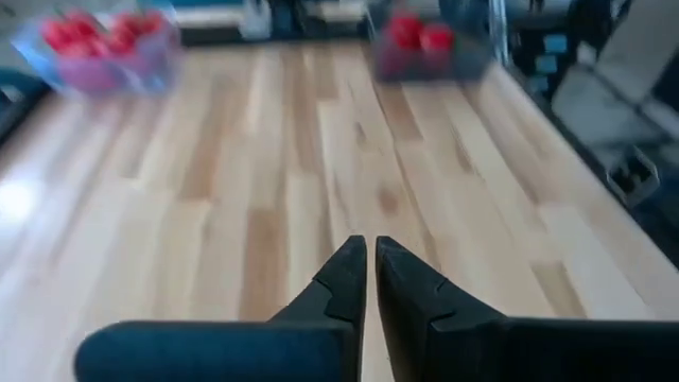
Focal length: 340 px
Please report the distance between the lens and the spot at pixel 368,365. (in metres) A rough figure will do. around 0.26 m
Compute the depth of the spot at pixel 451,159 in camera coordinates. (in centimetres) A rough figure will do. around 42 cm
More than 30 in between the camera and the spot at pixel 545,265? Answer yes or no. no
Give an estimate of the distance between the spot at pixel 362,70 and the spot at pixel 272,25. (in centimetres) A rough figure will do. around 20 cm
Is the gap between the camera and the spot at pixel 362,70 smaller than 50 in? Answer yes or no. yes
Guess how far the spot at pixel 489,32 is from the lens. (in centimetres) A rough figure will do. around 58 cm
